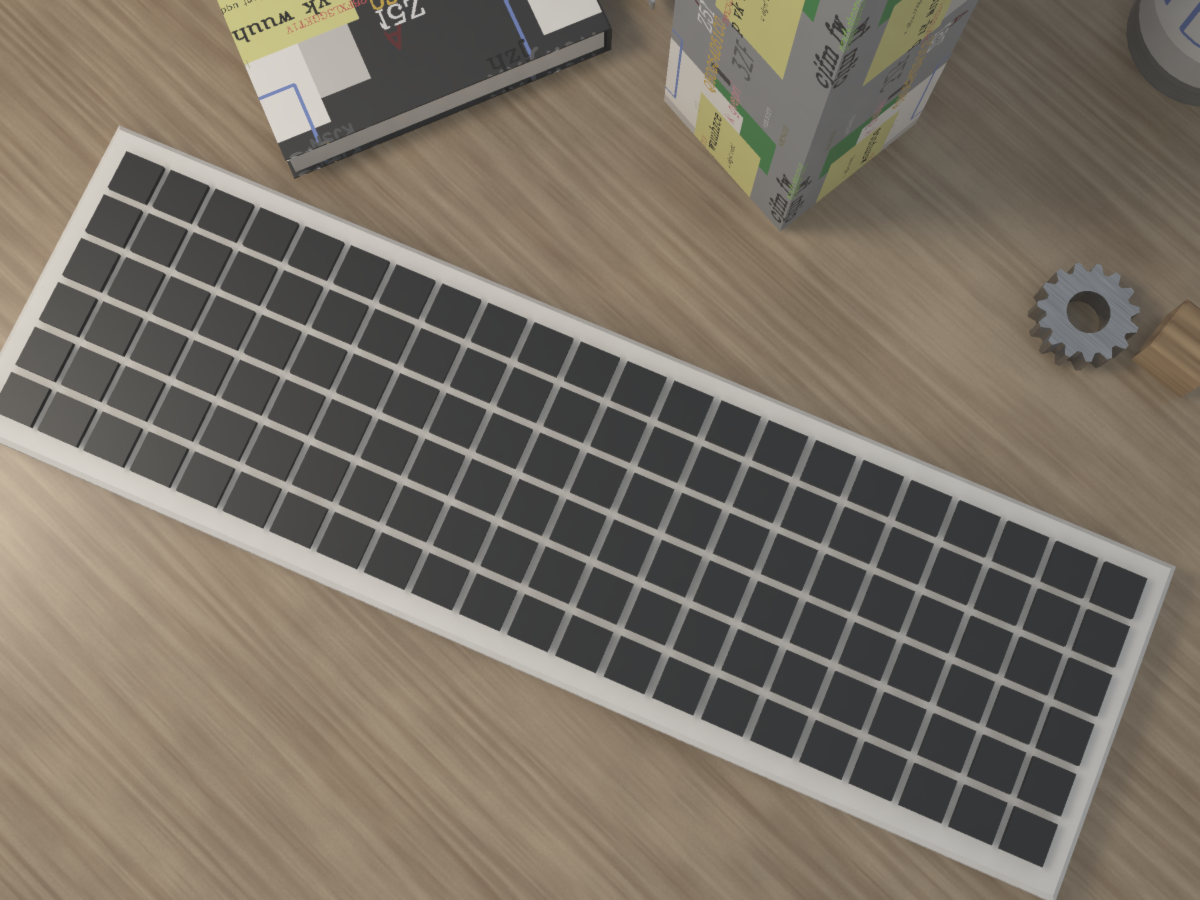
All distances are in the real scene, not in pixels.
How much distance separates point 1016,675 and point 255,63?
0.37 m

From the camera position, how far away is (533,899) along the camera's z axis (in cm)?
56.5

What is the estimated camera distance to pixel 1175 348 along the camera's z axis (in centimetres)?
58.2

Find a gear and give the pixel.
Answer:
[1096, 297]

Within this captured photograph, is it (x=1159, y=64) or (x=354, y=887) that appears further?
(x=1159, y=64)

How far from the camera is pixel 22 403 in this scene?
0.58 metres

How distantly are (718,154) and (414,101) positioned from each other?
4.70 inches

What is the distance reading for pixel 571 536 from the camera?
573mm

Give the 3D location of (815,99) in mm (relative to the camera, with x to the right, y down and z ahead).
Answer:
(69, -111, 499)

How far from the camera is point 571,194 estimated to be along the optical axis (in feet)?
2.02

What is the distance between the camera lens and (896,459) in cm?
58.3

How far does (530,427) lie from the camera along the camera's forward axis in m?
0.58

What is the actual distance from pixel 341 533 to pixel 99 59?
221 mm

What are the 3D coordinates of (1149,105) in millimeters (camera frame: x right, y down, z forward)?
(219, -137, 626)

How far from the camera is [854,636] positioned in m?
0.57

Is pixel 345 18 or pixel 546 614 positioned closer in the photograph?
pixel 546 614

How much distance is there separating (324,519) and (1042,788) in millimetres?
276
